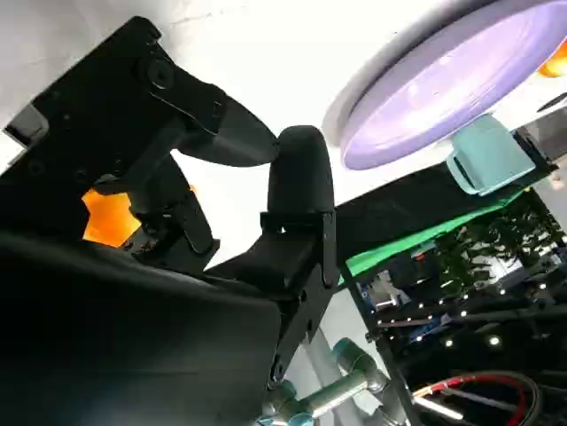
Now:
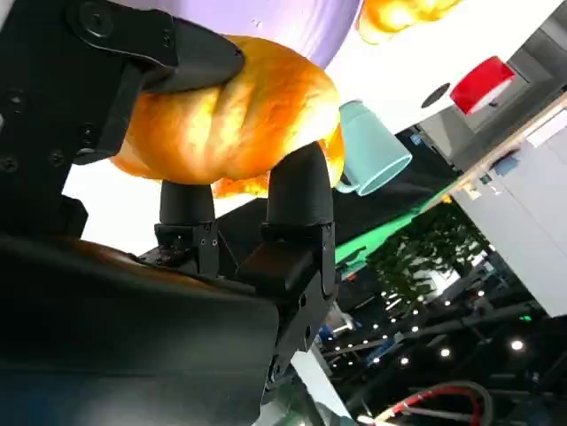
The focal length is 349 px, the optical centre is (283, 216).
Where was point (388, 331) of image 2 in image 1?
[434, 312]
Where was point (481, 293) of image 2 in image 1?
[543, 286]
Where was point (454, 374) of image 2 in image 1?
[502, 363]
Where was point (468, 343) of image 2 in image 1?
[520, 335]
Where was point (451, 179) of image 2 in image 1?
[543, 174]
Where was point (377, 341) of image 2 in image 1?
[422, 320]
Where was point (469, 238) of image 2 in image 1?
[539, 227]
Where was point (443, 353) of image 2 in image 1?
[492, 341]
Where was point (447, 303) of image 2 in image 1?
[503, 292]
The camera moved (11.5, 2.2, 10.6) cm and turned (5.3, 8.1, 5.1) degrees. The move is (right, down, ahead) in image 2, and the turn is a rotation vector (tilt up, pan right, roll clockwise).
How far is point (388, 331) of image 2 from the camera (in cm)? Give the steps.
Match in image 1: (434, 312)
Lens distortion: small
With the camera's turn undone = (434, 312) rotated by (-5.3, -8.1, -5.1) degrees = (391, 330)
Disparity in x = 391 − 388 = 3 px, too small to triangulate
Estimated depth ≈ 484.4 cm
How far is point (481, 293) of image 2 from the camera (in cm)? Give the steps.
Match in image 1: (543, 286)
Lens distortion: small
With the camera's turn undone = (543, 286) rotated by (-5.3, -8.1, -5.1) degrees = (483, 293)
Disparity in x = 483 − 481 = 2 px, too small to triangulate
Estimated depth ≈ 438.4 cm
